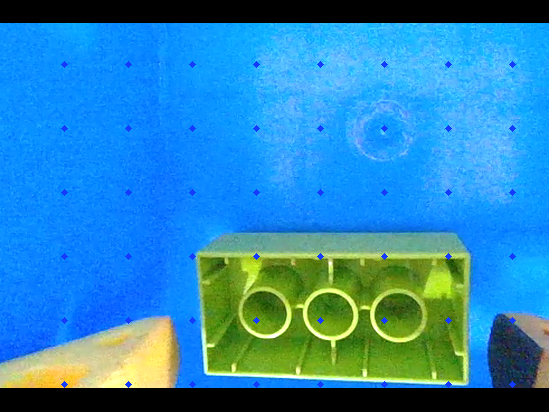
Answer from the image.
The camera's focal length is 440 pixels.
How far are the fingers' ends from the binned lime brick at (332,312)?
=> 1.6 centimeters
